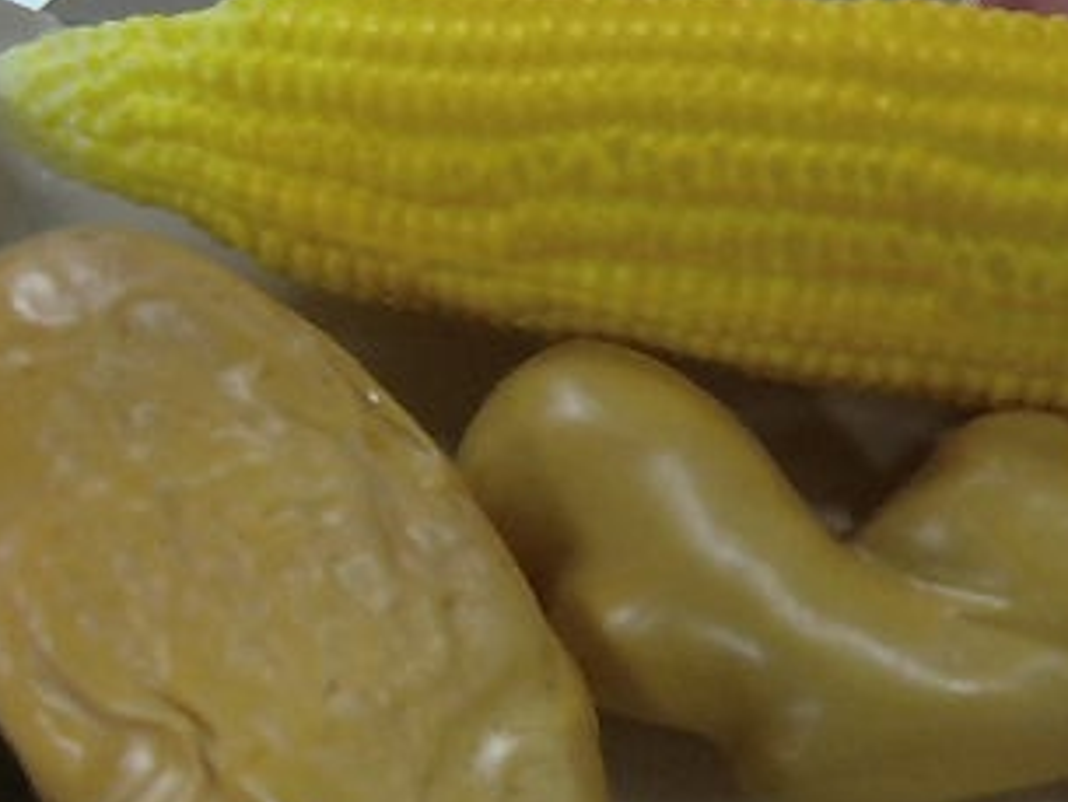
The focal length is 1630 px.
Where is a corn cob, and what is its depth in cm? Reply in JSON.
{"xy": [975, 208], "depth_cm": 17.2}
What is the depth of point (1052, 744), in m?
0.170
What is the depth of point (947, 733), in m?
0.166
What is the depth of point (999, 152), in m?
0.171
